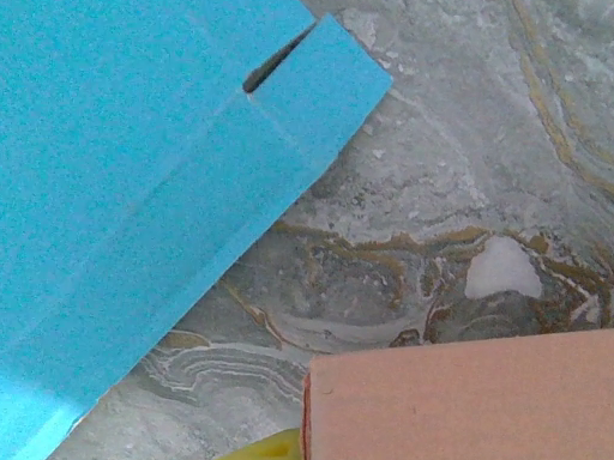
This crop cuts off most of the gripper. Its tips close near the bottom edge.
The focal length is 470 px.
Which way to the blue paper sheet at (97, 138) from the tool tip, left or right?
left
